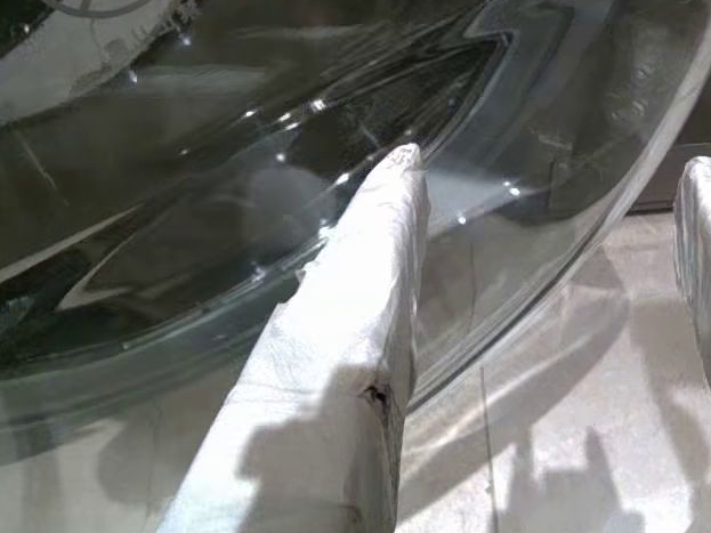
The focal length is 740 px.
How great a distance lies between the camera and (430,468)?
2.386 ft

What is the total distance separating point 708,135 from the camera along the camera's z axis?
0.638 m

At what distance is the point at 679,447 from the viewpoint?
2.236 ft

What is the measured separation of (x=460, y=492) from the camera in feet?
2.336

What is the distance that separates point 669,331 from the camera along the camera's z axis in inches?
28.67

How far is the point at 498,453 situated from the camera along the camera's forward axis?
2.358ft

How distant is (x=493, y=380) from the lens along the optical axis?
74.9 centimetres

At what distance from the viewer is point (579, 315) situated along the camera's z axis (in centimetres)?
75.7

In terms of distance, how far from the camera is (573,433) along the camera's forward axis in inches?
27.97

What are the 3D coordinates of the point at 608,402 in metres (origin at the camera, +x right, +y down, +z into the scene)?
(0.253, 0.136, 0.713)
